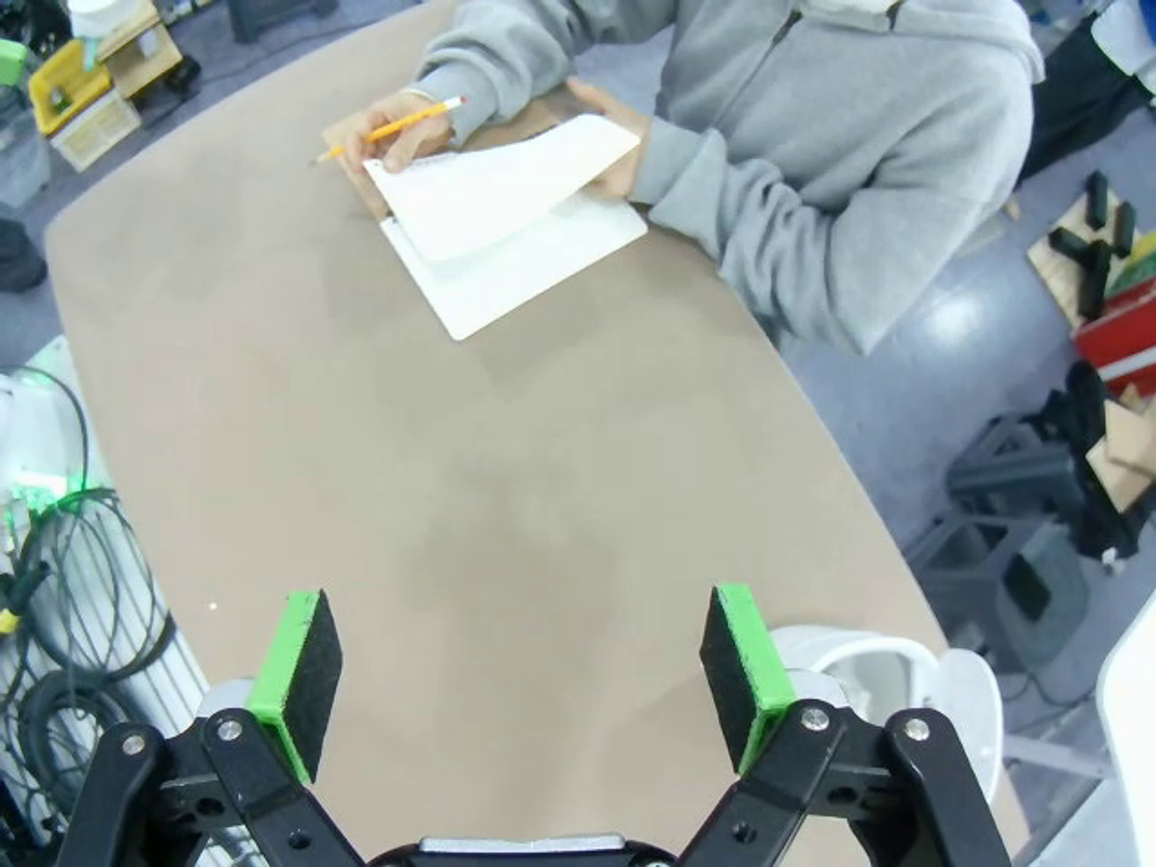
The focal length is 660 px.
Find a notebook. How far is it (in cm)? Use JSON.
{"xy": [495, 224], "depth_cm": 48.6}
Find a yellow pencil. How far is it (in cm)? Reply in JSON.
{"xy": [387, 130], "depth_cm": 49.5}
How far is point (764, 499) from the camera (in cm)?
56.0
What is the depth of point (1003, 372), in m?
1.63
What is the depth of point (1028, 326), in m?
1.67
